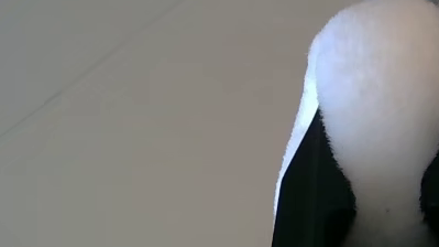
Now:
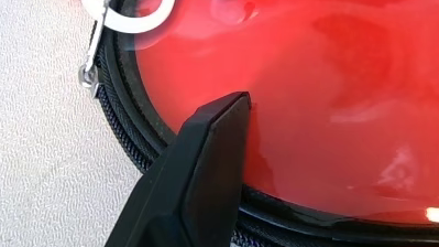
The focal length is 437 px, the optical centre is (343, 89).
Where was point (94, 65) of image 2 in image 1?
out of view
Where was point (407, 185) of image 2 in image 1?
out of view
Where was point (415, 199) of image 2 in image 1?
out of view
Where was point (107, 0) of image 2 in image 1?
out of view
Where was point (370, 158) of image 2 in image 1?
out of view
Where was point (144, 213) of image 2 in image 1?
on the gripper
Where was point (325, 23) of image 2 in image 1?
out of view
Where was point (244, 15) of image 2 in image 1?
out of view
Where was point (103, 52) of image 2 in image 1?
out of view
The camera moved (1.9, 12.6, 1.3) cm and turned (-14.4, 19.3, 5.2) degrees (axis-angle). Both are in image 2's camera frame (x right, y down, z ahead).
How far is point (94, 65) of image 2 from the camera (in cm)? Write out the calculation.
Same point in image 1: out of view, so can't triangulate
Depth by eye ≈ 14.2 cm
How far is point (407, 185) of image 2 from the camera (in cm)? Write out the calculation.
Same point in image 1: out of view, so can't triangulate
Depth by eye ≈ 11.3 cm
